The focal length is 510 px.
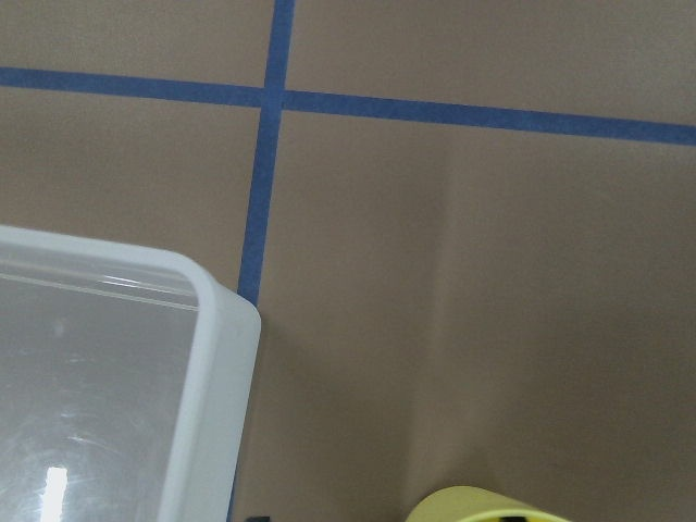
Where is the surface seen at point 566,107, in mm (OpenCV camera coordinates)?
(102, -73, 236)

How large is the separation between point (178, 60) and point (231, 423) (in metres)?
0.174

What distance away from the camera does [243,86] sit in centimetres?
24.4

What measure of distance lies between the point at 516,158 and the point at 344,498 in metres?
0.171

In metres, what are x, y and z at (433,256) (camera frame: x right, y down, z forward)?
(0.039, -0.004, 0.231)

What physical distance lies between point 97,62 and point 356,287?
0.554 ft

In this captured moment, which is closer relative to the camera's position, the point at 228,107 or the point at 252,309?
the point at 252,309

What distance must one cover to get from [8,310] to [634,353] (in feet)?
0.936

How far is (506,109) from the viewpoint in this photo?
0.778 ft

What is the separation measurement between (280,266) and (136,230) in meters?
0.070

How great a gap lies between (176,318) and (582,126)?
20.7 centimetres

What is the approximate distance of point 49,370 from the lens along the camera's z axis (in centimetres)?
23.1

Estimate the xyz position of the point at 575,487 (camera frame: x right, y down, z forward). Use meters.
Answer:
(0.098, 0.096, 0.217)

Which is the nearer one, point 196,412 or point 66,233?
point 196,412

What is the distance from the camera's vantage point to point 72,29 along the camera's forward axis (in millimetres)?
251

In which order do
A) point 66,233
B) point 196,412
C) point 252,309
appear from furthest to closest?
point 66,233 → point 252,309 → point 196,412

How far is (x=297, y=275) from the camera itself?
0.762 ft

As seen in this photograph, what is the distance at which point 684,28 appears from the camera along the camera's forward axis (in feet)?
0.781

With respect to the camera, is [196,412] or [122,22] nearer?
[196,412]

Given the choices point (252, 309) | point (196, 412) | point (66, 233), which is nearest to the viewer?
point (196, 412)

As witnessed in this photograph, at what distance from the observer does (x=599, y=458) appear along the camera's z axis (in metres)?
0.218

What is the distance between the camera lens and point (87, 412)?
22.7 cm

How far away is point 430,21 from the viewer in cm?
24.4
